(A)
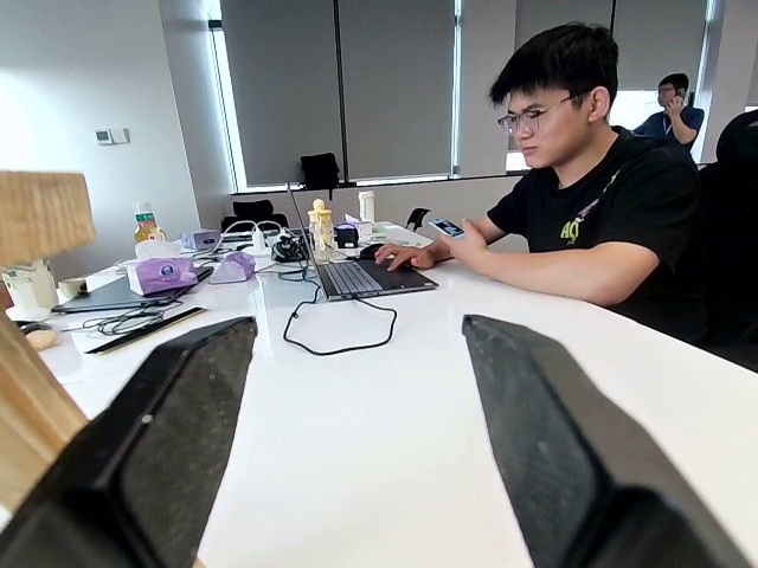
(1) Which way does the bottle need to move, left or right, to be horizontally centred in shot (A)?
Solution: right
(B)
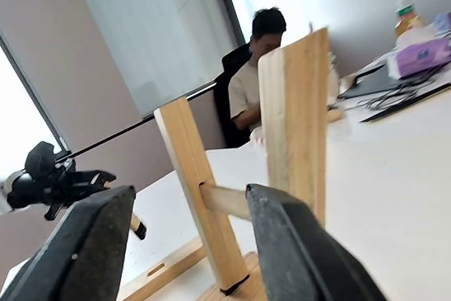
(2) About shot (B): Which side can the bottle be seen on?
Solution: right
